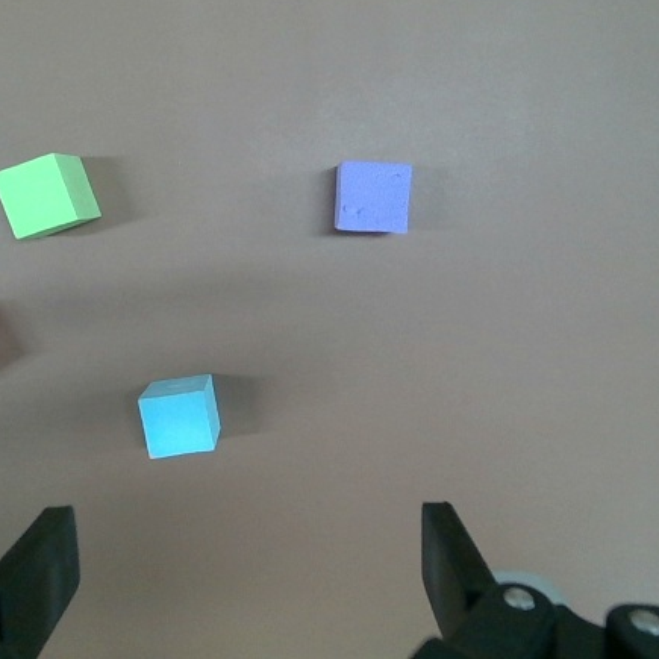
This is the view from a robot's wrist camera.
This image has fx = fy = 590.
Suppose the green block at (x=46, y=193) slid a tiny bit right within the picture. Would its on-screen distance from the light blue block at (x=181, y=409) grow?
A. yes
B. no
B.
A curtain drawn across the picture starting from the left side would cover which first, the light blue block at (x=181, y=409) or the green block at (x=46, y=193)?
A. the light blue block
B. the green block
B.
